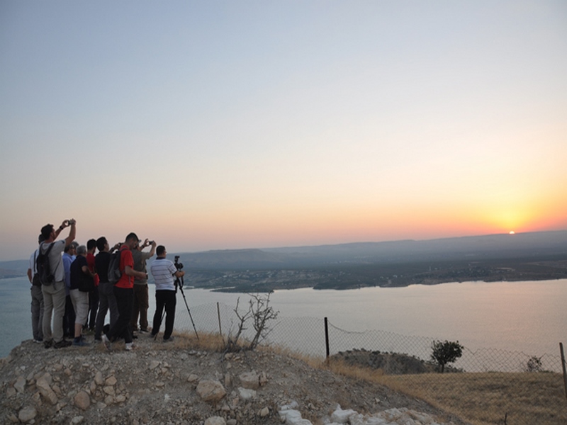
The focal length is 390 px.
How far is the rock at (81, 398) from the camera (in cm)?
546.9
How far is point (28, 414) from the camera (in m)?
5.29
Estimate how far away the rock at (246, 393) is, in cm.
595.3
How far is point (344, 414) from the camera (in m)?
5.84
